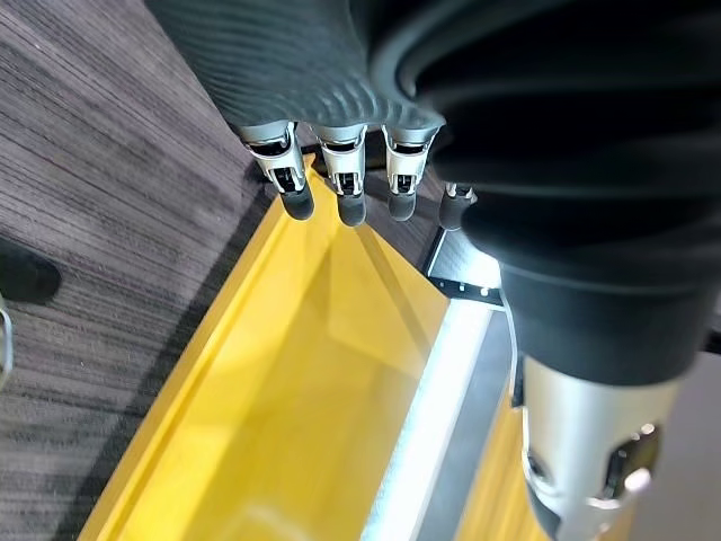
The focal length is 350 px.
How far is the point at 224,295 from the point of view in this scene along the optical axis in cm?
39.6

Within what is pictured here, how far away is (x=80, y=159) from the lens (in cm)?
48.1

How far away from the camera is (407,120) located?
3.47 inches

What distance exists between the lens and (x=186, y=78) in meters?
0.557

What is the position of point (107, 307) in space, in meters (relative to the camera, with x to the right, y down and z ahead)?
(-0.368, 0.023, 0.502)

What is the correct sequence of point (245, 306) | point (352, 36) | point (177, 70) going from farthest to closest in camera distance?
point (177, 70), point (245, 306), point (352, 36)

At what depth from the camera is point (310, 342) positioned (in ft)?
1.473

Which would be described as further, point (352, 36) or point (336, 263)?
point (336, 263)

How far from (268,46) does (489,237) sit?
0.187ft

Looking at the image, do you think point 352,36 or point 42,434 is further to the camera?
point 42,434

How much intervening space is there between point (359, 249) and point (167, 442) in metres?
0.319

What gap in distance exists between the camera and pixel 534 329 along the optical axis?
6.6 cm

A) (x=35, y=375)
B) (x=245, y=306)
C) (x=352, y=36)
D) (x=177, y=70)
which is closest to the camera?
(x=352, y=36)

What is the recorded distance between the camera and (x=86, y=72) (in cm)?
47.9

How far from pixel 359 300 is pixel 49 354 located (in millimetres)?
414

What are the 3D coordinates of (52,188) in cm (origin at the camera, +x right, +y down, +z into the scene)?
(-41.5, -13.4, 46.5)

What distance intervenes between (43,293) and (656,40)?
1.979 feet

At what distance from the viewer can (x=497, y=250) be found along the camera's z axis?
65 mm

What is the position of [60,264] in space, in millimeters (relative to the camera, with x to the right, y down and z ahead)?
(-406, -35, 467)

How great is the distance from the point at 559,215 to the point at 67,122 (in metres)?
0.634

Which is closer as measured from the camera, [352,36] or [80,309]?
[352,36]

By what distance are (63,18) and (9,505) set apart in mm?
638

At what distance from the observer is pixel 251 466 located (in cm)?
40.1
